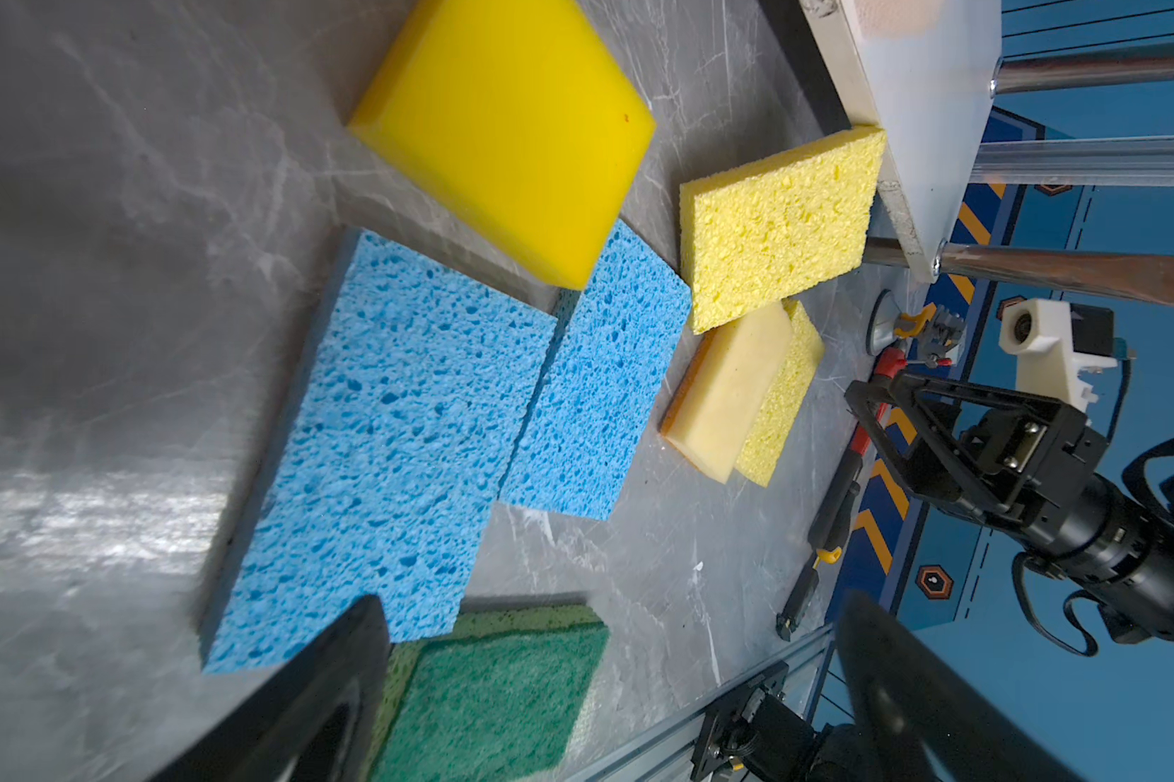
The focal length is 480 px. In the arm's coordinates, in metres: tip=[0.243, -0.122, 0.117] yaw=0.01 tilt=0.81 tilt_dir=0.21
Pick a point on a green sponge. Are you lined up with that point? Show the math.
Green sponge: at (486, 689)
Spot straight below the gripper: (407, 453)
Offset right in the image ≈ 0.017 m
Offset up in the image ≈ -0.109 m
Image right, in the arm's axes = (cos(yaw), sin(yaw)) = (cos(0.01), sin(0.01)) = (1.000, 0.010)
Image up, in the arm's axes = (-sin(yaw), cos(yaw)) = (-0.010, 1.000)
Move = offset right * image right + offset up * image up = 0.017 * (1.000, 0.010) + (-0.109) * (-0.010, 1.000) = (0.018, -0.109) m
Target = tip + move = (0.243, -0.122) + (0.018, -0.109) = (0.261, -0.231) m
Length of the move = sqrt(0.018^2 + (-0.109)^2) = 0.110 m
Lined up (within 0.02 m)? 0.110 >= 0.02, so no
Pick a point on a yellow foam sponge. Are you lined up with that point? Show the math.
Yellow foam sponge: at (774, 218)
Spot straight below the gripper: (407, 453)
Offset right in the image ≈ 0.188 m
Offset up in the image ≈ 0.062 m
Image right, in the arm's axes = (cos(yaw), sin(yaw)) = (cos(0.01), sin(0.01)) = (1.000, 0.010)
Image up, in the arm's axes = (-sin(yaw), cos(yaw)) = (-0.010, 1.000)
Move = offset right * image right + offset up * image up = 0.188 * (1.000, 0.010) + 0.062 * (-0.010, 1.000) = (0.187, 0.064) m
Target = tip + move = (0.243, -0.122) + (0.187, 0.064) = (0.430, -0.058) m
Length of the move = sqrt(0.187^2 + 0.064^2) = 0.198 m
Lined up (within 0.02 m)? 0.198 >= 0.02, so no
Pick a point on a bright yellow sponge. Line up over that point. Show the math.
Bright yellow sponge: at (765, 441)
Spot straight below the gripper: (407, 453)
Offset right in the image ≈ 0.261 m
Offset up in the image ≈ -0.098 m (as if seen from straight overhead; perspective puts the point's pixel above the landing spot)
Image right, in the arm's axes = (cos(yaw), sin(yaw)) = (cos(0.01), sin(0.01)) = (1.000, 0.010)
Image up, in the arm's axes = (-sin(yaw), cos(yaw)) = (-0.010, 1.000)
Move = offset right * image right + offset up * image up = 0.261 * (1.000, 0.010) + (-0.098) * (-0.010, 1.000) = (0.262, -0.095) m
Target = tip + move = (0.243, -0.122) + (0.262, -0.095) = (0.505, -0.217) m
Length of the move = sqrt(0.262^2 + (-0.095)^2) = 0.279 m
Lined up already (within 0.02 m)? 0.279 >= 0.02, so no
